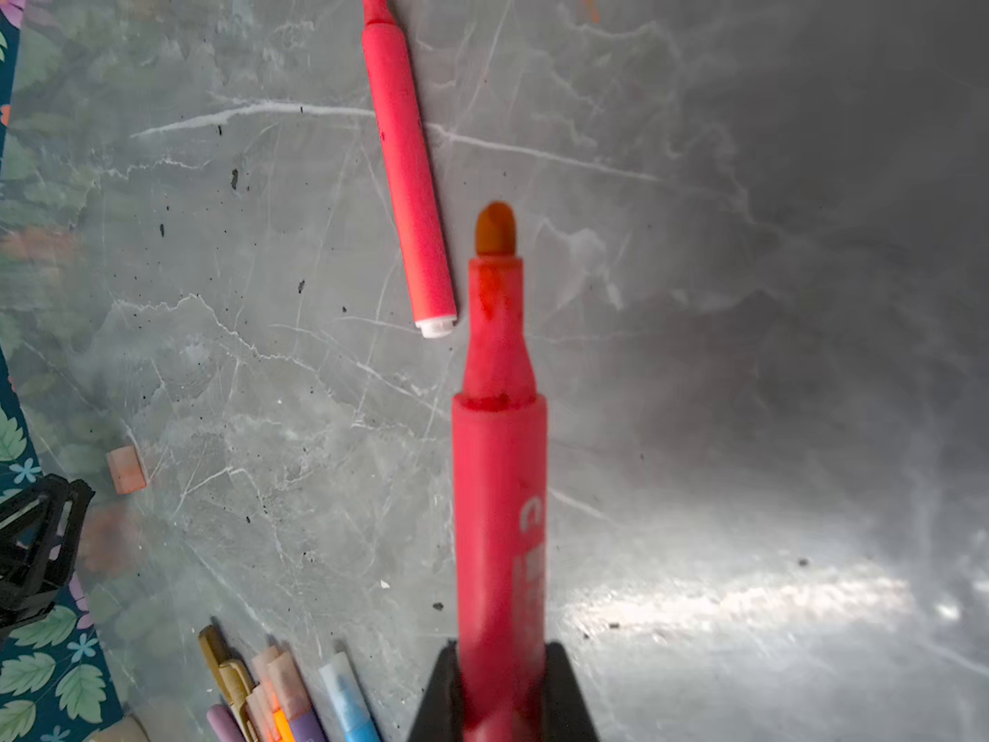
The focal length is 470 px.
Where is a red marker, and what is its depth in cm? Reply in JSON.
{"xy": [497, 406], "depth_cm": 6.5}
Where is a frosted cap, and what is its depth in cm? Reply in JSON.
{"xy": [339, 681], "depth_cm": 25.7}
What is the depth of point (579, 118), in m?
0.135
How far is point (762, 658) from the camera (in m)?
0.134
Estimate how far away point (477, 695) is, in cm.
7.1
